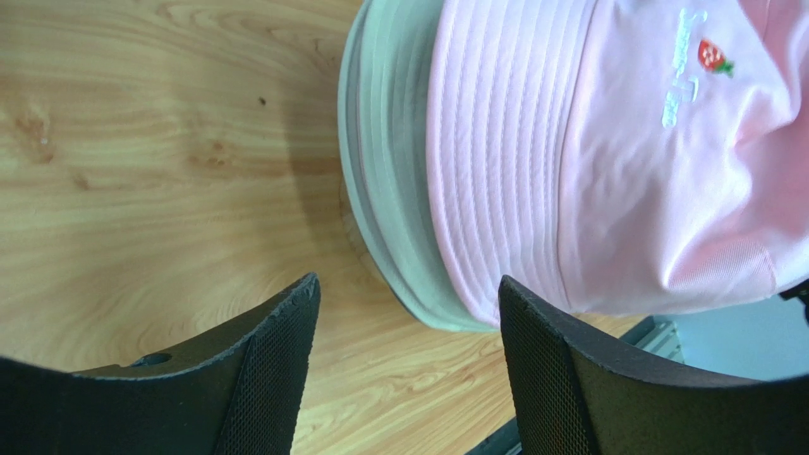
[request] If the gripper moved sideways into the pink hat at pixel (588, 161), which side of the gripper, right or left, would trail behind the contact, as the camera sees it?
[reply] left
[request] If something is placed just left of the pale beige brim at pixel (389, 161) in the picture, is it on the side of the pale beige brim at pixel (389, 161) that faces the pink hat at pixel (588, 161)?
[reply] no
